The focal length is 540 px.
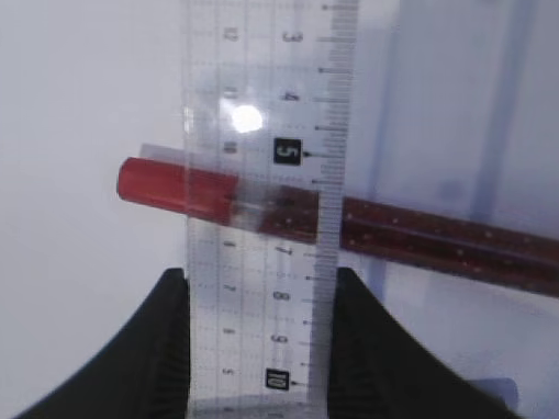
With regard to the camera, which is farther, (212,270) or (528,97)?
(528,97)

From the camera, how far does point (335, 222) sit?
0.328 feet

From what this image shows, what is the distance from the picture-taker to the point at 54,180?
16.3cm

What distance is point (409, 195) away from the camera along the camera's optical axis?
14.5 centimetres

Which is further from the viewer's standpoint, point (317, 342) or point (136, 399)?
point (317, 342)

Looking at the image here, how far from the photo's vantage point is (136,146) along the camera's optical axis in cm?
15.4

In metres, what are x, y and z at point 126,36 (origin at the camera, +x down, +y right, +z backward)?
(-0.047, -0.042, -0.144)

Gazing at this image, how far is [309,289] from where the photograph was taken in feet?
0.343

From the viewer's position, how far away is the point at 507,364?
156 millimetres

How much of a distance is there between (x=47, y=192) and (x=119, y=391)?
0.107 m

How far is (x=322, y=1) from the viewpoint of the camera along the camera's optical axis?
9.1cm

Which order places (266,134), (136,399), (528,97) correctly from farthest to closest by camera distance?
(528,97) → (266,134) → (136,399)

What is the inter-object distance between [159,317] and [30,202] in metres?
0.095

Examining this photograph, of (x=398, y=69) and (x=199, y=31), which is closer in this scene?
(x=199, y=31)

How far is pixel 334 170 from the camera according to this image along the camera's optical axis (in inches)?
3.85

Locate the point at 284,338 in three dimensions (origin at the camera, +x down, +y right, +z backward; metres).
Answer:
(0.025, 0.001, -0.109)

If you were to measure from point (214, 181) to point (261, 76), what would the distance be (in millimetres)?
21

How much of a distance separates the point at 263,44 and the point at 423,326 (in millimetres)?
100

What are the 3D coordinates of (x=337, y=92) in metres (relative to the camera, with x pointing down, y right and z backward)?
(-0.021, 0.010, -0.095)

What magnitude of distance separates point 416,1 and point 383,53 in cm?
1.4

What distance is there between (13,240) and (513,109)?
15.2cm

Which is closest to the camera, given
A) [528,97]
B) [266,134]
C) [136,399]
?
[136,399]

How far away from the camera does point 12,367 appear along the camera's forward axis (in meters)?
0.191
